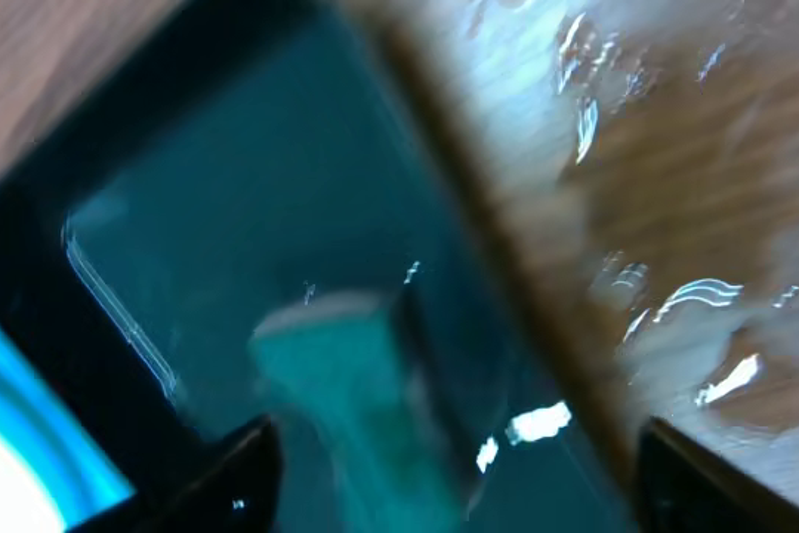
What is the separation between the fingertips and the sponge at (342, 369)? 3.0 inches
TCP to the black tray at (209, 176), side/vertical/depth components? left by 3.6 inches, up by 1.1 inches, forward by 4.0 inches
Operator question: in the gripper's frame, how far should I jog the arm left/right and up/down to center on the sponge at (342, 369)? left by 1.5 inches, down by 1.1 inches
